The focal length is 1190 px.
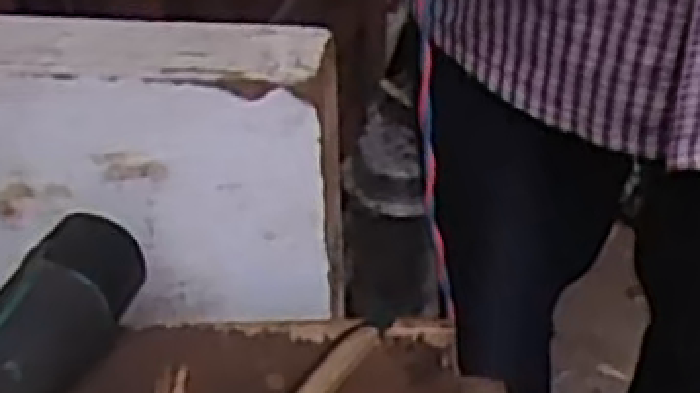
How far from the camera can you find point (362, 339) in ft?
1.925

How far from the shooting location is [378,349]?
1.963 feet

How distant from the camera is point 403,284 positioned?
1486mm

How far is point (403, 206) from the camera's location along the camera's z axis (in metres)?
1.353

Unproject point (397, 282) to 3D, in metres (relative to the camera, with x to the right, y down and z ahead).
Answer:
(0.061, 0.109, 1.495)

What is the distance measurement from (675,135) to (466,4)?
6.56 inches

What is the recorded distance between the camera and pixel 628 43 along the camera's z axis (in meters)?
0.701

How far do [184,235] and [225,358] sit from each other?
95 mm

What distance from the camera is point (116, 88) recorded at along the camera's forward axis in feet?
1.998

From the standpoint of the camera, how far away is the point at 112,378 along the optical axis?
58.4 centimetres

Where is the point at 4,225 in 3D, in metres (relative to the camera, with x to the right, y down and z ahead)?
(-0.194, 0.017, 0.678)

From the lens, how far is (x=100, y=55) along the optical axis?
0.624 meters

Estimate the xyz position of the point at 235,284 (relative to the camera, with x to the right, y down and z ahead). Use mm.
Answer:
(-66, 51, 688)

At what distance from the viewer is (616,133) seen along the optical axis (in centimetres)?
73.9
